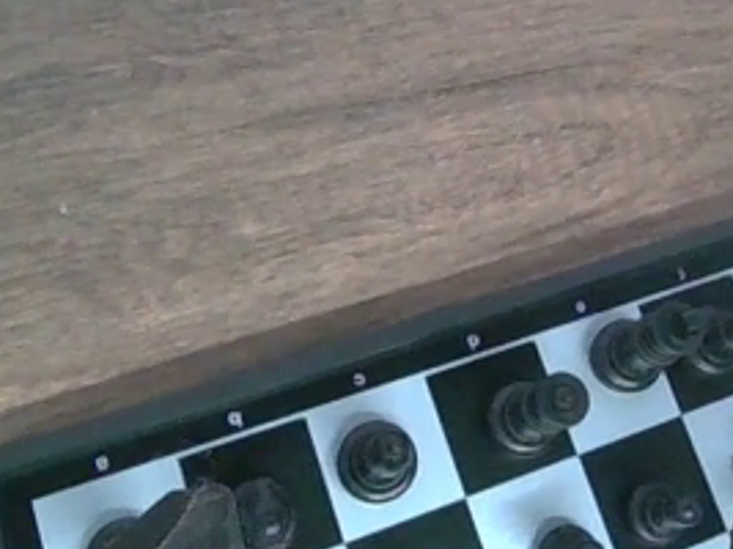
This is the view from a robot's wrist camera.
Question: Which is nearer in depth, point <245, 509> or point <723, 234>?
Answer: point <245, 509>

Question: Which is nearer in depth, point <643, 124> or point <322, 385>?
Answer: point <322, 385>

Question: Point <171, 382> is how far from the camera?
Answer: 287 millimeters

